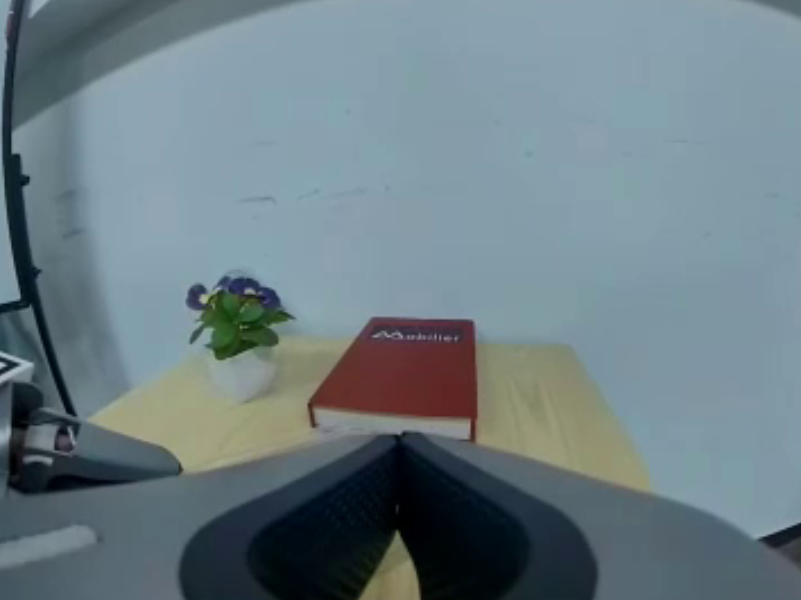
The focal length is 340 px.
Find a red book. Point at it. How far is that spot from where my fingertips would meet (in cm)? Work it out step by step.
Where the fingertips would meet: pixel (382, 426), depth ≈ 10.7 cm
Red book: pixel (403, 379), depth ≈ 36.1 cm
Ahead = object depth - fingertip depth = 36.1 - 10.7 = 25.4 cm
Right of the fingertips ≈ 0.7 cm
Down from the fingertips ≈ 7.1 cm
Straight-line distance = sqrt(ahead^2 + right^2 + down^2) = sqrt(25.4^2 + 0.7^2 + 7.1^2) = 26.4 cm
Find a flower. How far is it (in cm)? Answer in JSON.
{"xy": [238, 318], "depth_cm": 33.9}
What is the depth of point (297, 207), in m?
0.541
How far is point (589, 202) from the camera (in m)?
0.455
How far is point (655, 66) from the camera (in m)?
0.395
